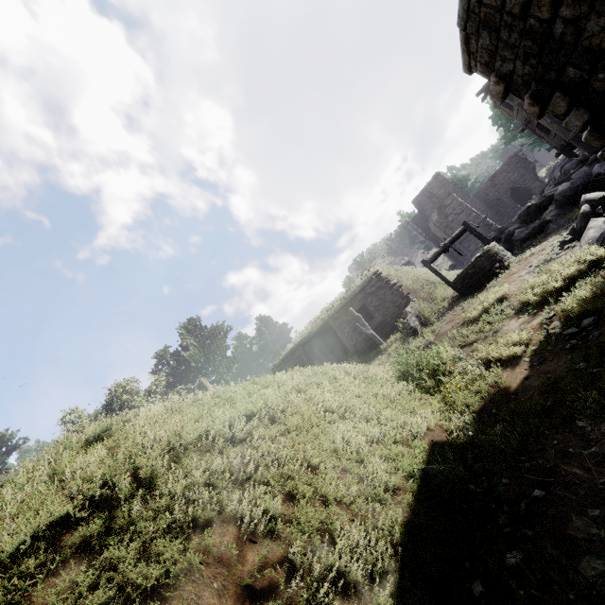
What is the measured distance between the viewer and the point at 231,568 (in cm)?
246

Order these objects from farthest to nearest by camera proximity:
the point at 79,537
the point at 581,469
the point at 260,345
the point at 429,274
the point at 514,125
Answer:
the point at 260,345, the point at 514,125, the point at 429,274, the point at 581,469, the point at 79,537

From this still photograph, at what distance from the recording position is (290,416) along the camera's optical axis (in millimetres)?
4332

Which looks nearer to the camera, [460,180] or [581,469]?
[581,469]

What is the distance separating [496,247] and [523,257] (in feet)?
2.93

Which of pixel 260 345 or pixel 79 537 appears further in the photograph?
pixel 260 345

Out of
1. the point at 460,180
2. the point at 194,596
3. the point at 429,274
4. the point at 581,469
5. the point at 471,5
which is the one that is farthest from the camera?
the point at 460,180

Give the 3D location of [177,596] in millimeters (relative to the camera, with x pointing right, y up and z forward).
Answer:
(-930, -2186, 2246)

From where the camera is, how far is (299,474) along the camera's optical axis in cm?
332

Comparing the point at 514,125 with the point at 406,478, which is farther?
the point at 514,125

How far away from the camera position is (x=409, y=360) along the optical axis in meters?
6.52

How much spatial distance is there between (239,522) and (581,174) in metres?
14.2

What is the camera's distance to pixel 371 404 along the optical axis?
193 inches

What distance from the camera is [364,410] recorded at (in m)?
4.86

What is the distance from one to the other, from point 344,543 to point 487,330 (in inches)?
210

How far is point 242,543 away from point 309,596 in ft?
2.26

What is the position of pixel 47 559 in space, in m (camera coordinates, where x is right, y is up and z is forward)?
(-1.90, -1.92, 2.26)

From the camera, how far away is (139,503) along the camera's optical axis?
262 cm

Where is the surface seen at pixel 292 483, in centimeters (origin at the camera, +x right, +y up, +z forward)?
(-10, -189, 317)

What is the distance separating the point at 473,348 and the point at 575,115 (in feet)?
15.1

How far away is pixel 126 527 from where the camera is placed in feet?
8.32

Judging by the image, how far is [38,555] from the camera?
2162 mm

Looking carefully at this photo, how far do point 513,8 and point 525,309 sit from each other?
16.3 ft
